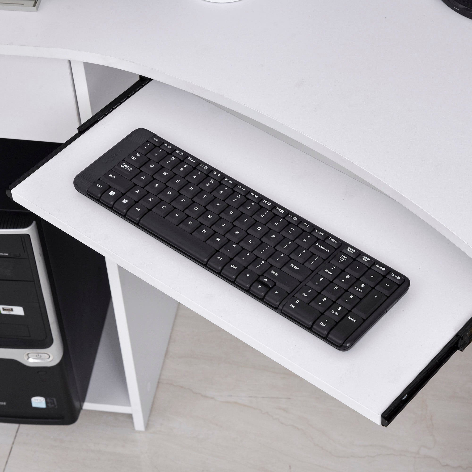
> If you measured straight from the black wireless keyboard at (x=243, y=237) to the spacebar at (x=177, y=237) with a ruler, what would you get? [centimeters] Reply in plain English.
A string stretched from the black wireless keyboard at (x=243, y=237) to the spacebar at (x=177, y=237) would measure 7.4 centimeters.
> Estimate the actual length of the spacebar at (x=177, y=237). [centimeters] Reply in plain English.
The span of the spacebar at (x=177, y=237) along its longest direction is 8.5 centimeters.
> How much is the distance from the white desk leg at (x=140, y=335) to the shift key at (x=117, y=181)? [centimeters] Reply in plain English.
The actual distance between the white desk leg at (x=140, y=335) and the shift key at (x=117, y=181) is close to 52.2 centimeters.
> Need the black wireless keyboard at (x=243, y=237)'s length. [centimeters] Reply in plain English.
At its longest, the black wireless keyboard at (x=243, y=237) measures roughly 35.8 centimeters.
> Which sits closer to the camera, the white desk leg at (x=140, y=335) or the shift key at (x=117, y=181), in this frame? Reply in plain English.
Of the white desk leg at (x=140, y=335) and the shift key at (x=117, y=181), nearest the camera position is the shift key.
